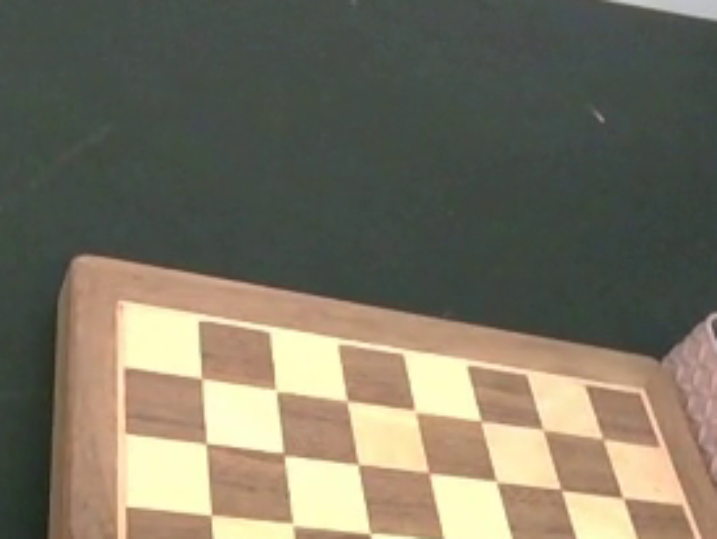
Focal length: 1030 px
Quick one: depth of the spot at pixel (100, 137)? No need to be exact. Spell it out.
Forty-nine centimetres
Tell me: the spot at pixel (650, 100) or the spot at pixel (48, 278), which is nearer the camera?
The spot at pixel (48, 278)
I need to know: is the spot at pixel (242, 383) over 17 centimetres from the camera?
Yes
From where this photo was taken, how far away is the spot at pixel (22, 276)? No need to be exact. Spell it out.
Forty-one centimetres
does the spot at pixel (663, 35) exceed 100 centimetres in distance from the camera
No
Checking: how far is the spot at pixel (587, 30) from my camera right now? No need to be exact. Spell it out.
Seventy-eight centimetres
